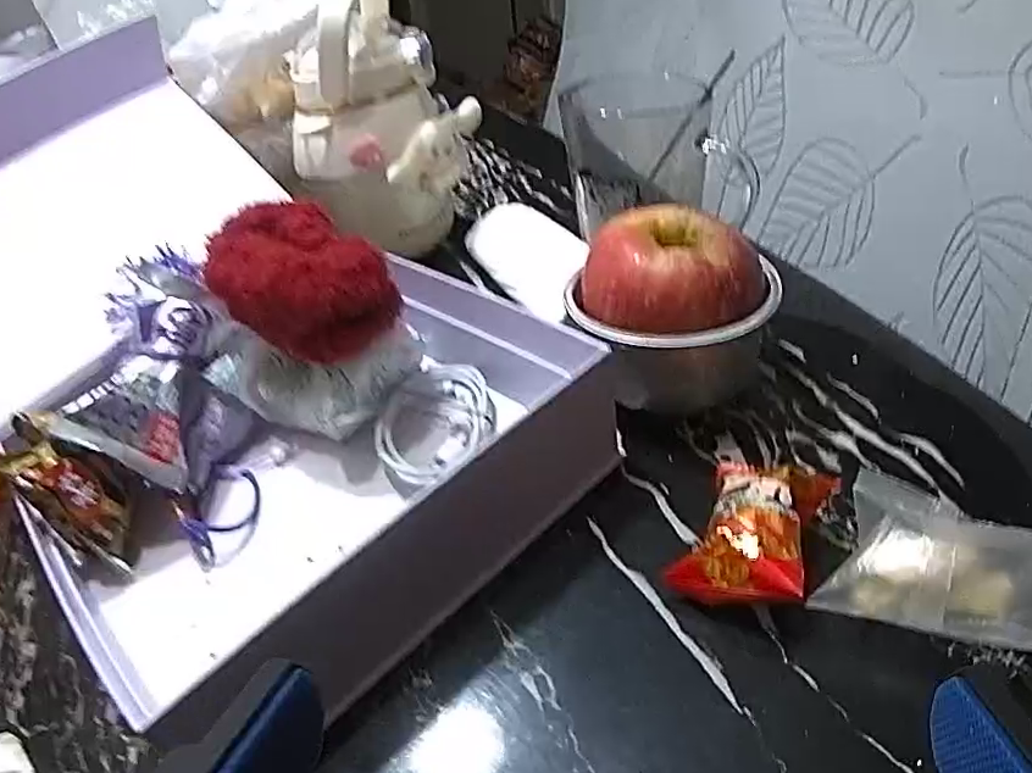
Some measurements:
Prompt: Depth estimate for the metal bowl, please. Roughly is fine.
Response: 31 centimetres

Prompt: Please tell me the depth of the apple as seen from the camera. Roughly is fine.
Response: 29 centimetres

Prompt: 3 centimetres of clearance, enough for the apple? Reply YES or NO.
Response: NO

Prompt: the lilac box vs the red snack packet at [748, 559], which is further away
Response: the lilac box

